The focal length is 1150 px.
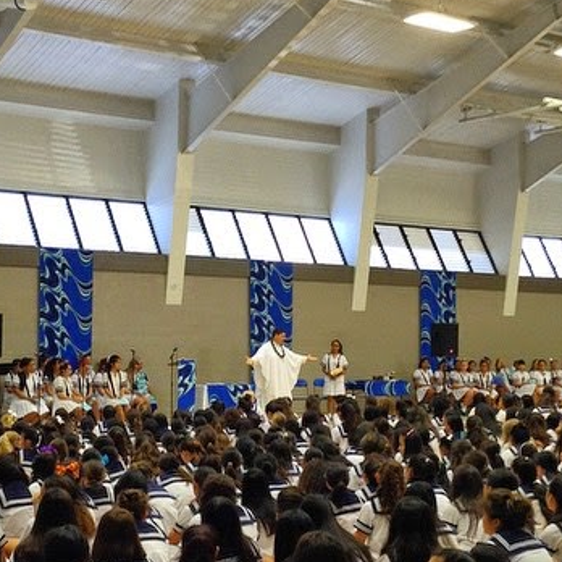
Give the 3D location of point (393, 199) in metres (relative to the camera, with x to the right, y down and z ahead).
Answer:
(2.30, -1.67, 23.97)

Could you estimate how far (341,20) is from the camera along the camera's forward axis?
1835 centimetres

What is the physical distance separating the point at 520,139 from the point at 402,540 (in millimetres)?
19695

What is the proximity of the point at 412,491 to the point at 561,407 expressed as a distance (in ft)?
34.9

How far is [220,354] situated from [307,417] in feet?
29.3

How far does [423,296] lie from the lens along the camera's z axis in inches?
920

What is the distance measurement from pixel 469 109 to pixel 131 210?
645 cm

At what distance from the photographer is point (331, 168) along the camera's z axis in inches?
895

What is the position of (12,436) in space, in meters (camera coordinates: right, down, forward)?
(-2.27, 1.31, 9.61)

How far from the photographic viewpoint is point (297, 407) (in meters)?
20.6

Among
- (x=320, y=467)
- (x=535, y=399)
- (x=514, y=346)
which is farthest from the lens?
(x=514, y=346)

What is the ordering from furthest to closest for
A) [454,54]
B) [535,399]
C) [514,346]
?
[514,346], [454,54], [535,399]

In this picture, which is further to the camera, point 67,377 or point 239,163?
point 239,163

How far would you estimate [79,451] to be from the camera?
9781mm

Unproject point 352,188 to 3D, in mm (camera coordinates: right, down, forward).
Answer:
(1362, -1761, 22175)

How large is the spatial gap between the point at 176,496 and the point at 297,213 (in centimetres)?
1513

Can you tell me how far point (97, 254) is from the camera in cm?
1932

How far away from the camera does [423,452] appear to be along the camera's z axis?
8307mm

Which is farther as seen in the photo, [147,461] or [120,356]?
[120,356]

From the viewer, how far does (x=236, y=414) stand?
12234 millimetres

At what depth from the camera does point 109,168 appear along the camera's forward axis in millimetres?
20294

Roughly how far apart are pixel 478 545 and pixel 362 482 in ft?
12.2

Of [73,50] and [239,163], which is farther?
[239,163]
